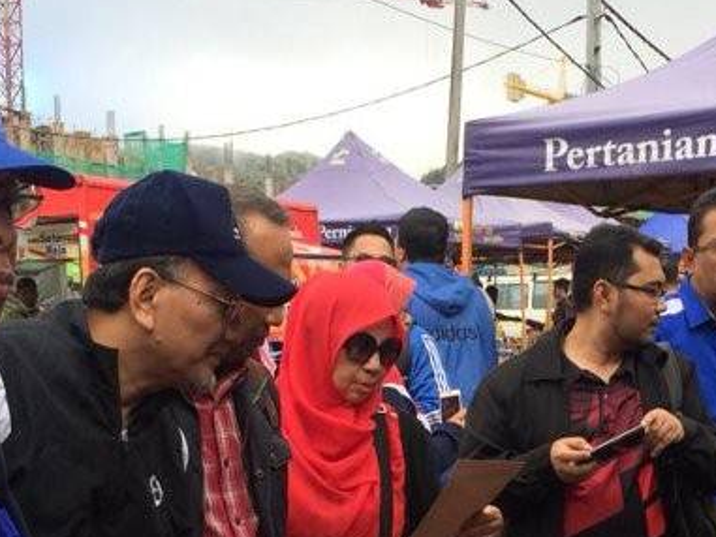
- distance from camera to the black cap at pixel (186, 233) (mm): 1638
